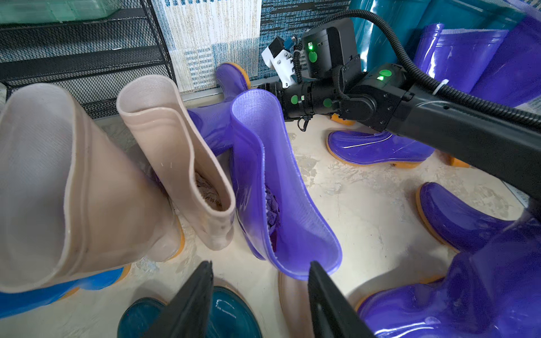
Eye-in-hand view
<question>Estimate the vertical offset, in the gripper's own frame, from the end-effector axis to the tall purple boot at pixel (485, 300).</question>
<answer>down 17.5 cm</answer>
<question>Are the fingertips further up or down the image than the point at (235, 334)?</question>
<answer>up</answer>
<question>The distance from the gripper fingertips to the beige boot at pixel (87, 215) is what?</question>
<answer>13.6 cm</answer>
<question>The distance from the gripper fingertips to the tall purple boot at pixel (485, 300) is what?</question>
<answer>35.3 cm</answer>
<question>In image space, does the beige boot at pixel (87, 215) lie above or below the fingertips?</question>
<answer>above</answer>
